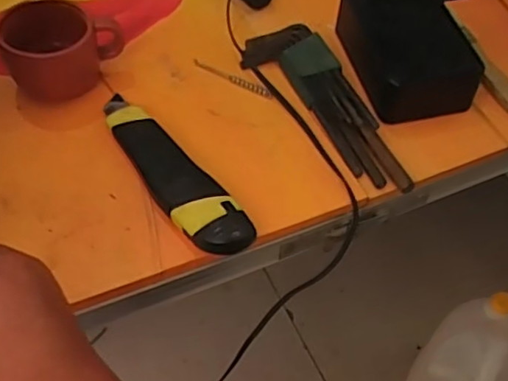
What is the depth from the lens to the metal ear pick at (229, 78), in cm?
45.5
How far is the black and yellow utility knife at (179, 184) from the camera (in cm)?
39.1
